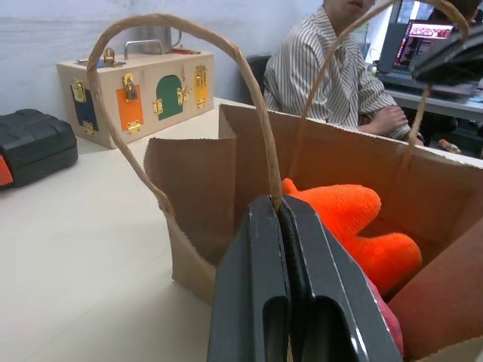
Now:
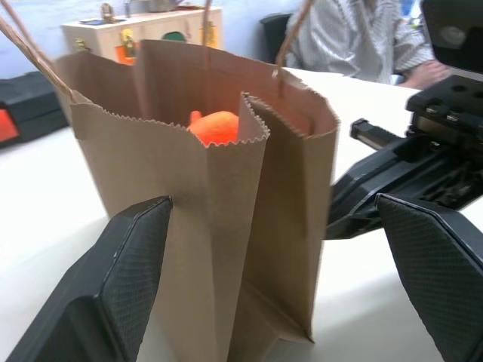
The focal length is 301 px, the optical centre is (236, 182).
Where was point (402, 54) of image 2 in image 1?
[366, 98]
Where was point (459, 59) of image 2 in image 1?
moved
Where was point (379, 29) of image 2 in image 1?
[347, 77]
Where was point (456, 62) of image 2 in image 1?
moved
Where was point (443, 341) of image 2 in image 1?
on the gripper
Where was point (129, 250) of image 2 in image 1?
on the gripper
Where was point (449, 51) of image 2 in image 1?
moved
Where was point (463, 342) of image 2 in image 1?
on the gripper
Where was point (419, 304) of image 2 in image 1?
on the gripper
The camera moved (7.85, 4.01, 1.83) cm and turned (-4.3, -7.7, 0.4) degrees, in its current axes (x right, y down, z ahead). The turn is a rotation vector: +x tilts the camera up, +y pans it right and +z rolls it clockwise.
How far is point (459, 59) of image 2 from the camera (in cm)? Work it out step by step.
Match in image 1: it moved, so can't triangulate
Depth ≈ 11.7 cm
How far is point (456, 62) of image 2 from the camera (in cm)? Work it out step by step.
Match in image 1: it moved, so can't triangulate
Depth ≈ 11.8 cm
